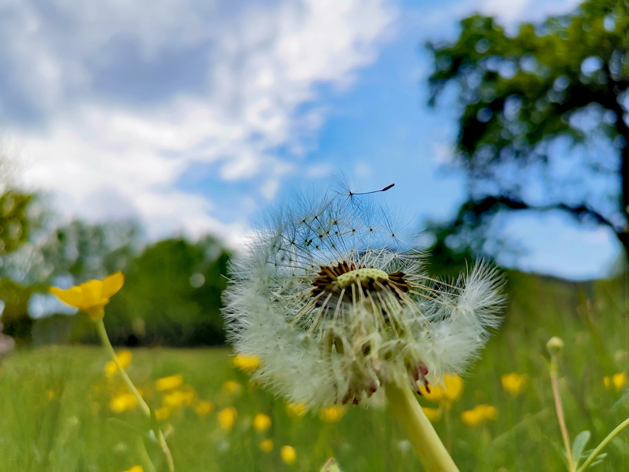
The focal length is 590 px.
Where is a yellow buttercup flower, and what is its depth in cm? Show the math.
Location: (91, 294)
Opposite edges: (61, 301), (121, 287)
Span in pixels = sqrt((121 - 61)^2 + (301 - 287)^2) = 62 px
Physical span: about 2.0 cm
Distance from the camera = focal length * physical span / span in pixels = 590 * 2.0 / 62 = 19.0 cm
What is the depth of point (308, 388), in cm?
16.2
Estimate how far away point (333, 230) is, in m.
0.205
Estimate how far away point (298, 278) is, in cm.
19.4
